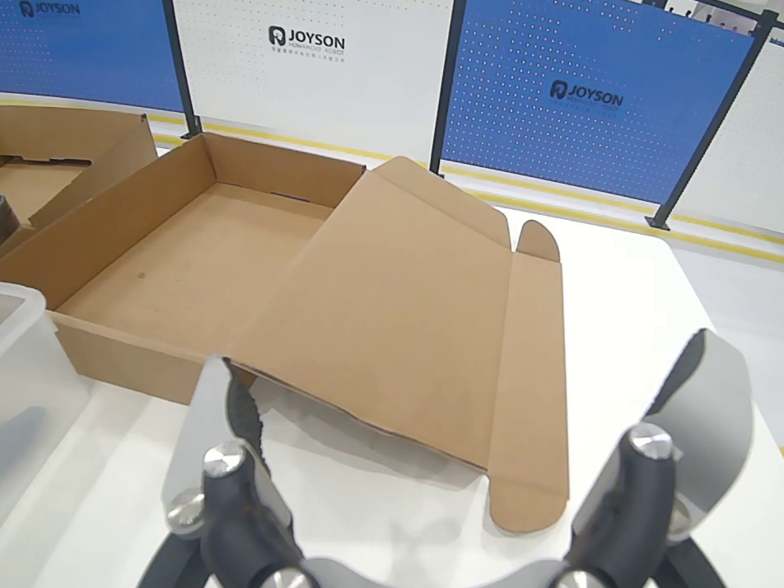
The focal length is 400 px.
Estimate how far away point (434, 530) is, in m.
0.27
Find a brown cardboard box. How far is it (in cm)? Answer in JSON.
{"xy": [381, 293], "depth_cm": 34.9}
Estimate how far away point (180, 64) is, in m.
2.09
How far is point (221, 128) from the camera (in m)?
2.35
